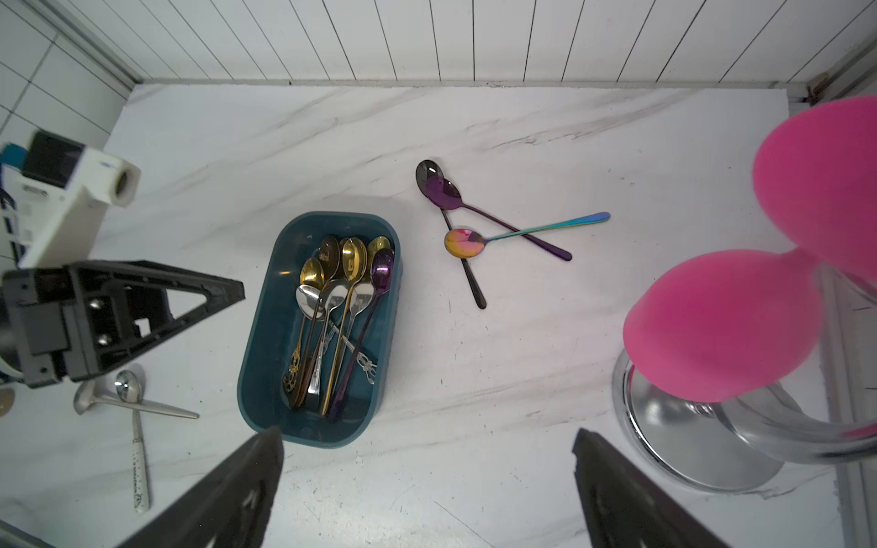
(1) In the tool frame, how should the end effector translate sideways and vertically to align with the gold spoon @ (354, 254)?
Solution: left by 9.7 centimeters, down by 7.0 centimeters
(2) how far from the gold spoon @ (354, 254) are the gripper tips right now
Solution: about 33.0 centimeters
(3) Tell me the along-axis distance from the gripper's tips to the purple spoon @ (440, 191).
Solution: about 35.3 centimeters
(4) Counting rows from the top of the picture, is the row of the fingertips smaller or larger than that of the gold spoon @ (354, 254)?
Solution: larger
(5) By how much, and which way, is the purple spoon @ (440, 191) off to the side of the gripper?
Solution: right by 1.5 centimeters
